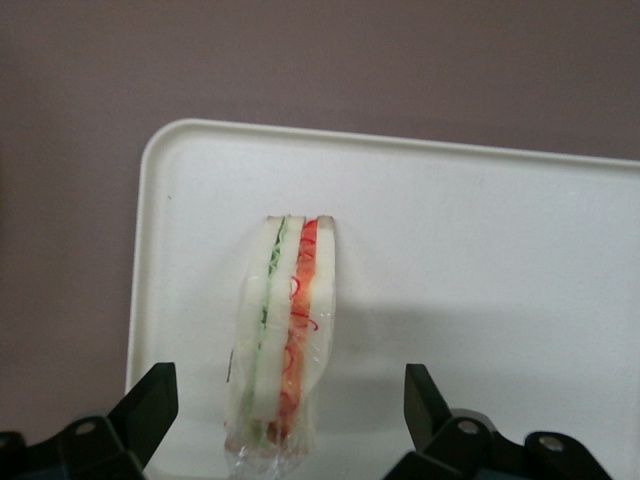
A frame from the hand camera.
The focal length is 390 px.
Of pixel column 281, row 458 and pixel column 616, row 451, pixel column 616, row 451 is lower.
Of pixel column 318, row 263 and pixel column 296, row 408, pixel column 296, row 408 is higher.
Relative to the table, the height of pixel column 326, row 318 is 0.070 meters.
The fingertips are 0.110 meters off the table.
